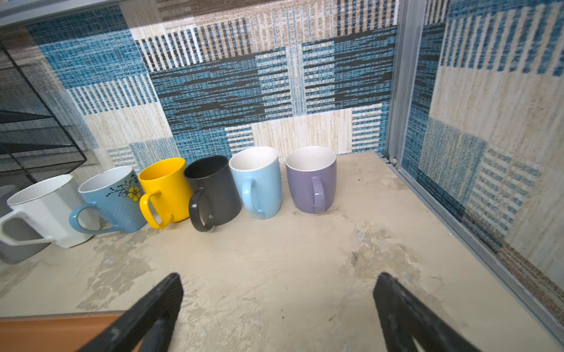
**Question:** If a detector's box for the black mug located at 213,189 landed squarely on the purple mug located at 310,180, is the box displaced to the left or right of where it belongs?
**Answer:** Right.

**Question:** If the wrist turned the camera toward the blue flowered mug located at 112,201, would it be turning right or left?
**Answer:** Left.

**Question:** If the arm was aimed at the blue flowered mug located at 112,201 but stopped at the pale blue mug located at 259,182, on which side of its target did it miss, left or right?
**Answer:** Right.

